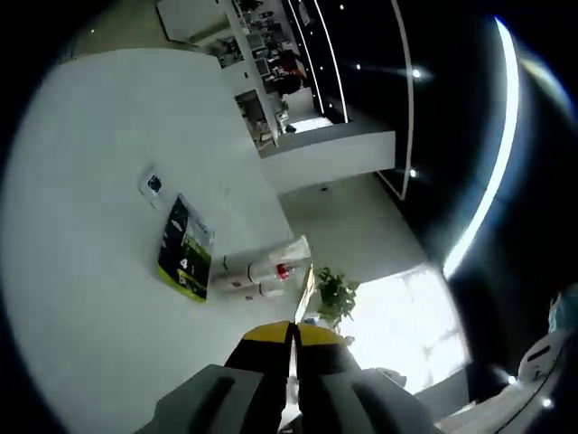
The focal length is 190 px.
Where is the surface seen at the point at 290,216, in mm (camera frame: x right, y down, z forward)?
(-89, -362, 3394)

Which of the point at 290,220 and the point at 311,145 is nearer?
the point at 311,145

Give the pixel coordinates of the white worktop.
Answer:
[90, 316]

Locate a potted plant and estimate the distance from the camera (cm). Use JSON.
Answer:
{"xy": [336, 294], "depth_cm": 109.6}

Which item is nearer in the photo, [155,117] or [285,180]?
[155,117]

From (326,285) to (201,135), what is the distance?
1.010m

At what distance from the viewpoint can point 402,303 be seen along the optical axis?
2.207 meters

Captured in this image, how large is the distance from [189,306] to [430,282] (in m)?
2.973

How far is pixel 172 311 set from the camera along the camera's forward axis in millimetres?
205

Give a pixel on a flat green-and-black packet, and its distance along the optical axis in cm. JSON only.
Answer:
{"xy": [185, 249], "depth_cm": 26.5}

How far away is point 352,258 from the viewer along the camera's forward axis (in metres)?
2.737

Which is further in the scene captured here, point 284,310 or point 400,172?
point 400,172

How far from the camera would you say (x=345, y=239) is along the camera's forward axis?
2932mm

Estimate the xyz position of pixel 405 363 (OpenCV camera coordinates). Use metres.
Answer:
(1.400, 1.606, 1.746)

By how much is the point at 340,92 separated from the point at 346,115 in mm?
648

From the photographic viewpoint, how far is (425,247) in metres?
2.533

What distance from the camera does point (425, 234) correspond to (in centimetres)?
264.7

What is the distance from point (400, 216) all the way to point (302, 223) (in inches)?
67.77

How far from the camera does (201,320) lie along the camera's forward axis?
0.850 ft

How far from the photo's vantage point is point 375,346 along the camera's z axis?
1985 millimetres
